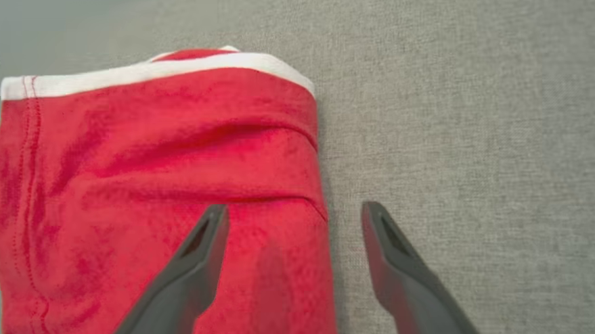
Pixel (396, 275) or pixel (348, 312): which one is nearer the camera?
Pixel (396, 275).
How far would I have to move to get from the garment at pixel (154, 201) to pixel (396, 275) in a straight line? Use mm.
Approximately 115 millimeters.
From this vantage point, how far off is the garment at pixel (154, 201)? Use mm.
Approximately 150 millimeters.
What's the depth of pixel (76, 249) in this frame? Use mm.
Approximately 145 millimeters.
Depth estimate for pixel (216, 104), please. Use mm.
Approximately 152 millimeters.
I'd like to know the distance between pixel (348, 312) and pixel (590, 97). Use mm.
Approximately 141 millimeters.
